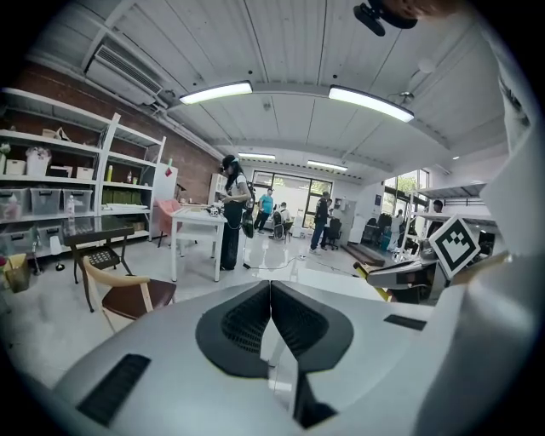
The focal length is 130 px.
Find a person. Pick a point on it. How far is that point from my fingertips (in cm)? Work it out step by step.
Where the fingertips would meet: pixel (278, 278), depth ≈ 11.0 cm
Person: pixel (232, 212), depth ≈ 163.3 cm
Forward = object depth - fingertip depth = 163.3 - 11.0 = 152.3 cm
Right of the fingertips ≈ -50.1 cm
Down from the fingertips ≈ -13.8 cm
Distance = √(forward² + right² + down²) = √(152.3² + (-50.1)² + (-13.8)²) = 160.9 cm
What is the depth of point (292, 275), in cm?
199.7
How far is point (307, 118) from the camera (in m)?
2.139
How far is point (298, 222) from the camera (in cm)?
514.9
